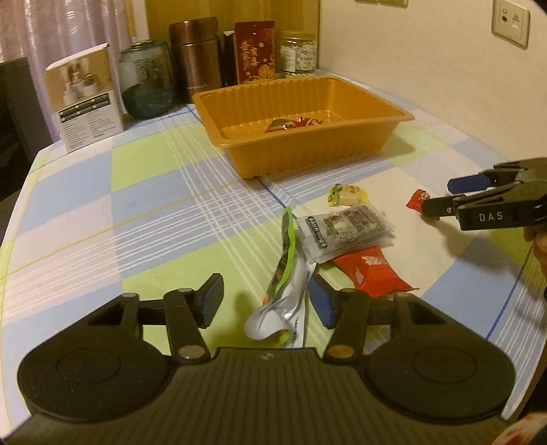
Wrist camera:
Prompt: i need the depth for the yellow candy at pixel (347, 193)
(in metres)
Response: 0.253 metres

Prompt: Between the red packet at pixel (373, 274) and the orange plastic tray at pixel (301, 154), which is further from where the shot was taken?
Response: the orange plastic tray

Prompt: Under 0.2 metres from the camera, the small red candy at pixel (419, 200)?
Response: no

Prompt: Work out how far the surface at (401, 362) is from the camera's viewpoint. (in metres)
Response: 0.051 metres

